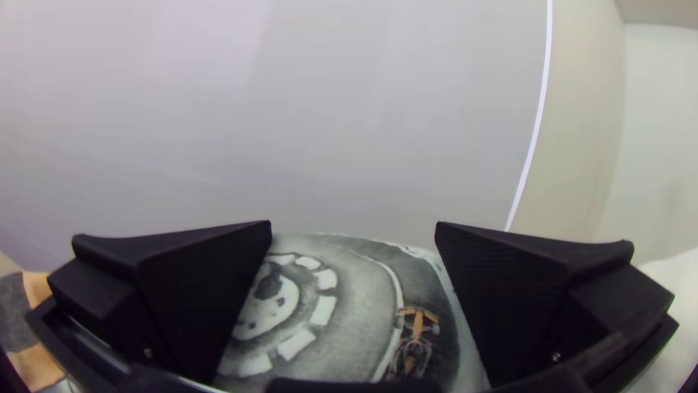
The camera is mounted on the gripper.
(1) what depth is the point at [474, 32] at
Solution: About 339 millimeters
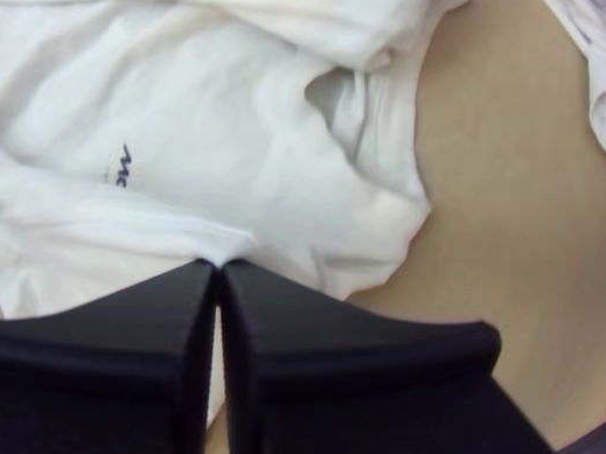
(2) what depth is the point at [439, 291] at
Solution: About 217 millimeters
